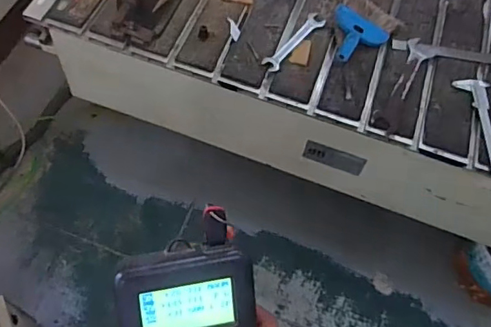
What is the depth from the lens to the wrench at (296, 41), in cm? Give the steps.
Edge pixels: (267, 69), (322, 16)
True size across the view: about 15.9 cm
Size in the image = sqrt((322 - 267)^2 + (69 - 16)^2) = 76 px
Focal length: about 500 px
Depth = focal length * true size / size in the image = 500 * 15.9 / 76 = 104.6 cm
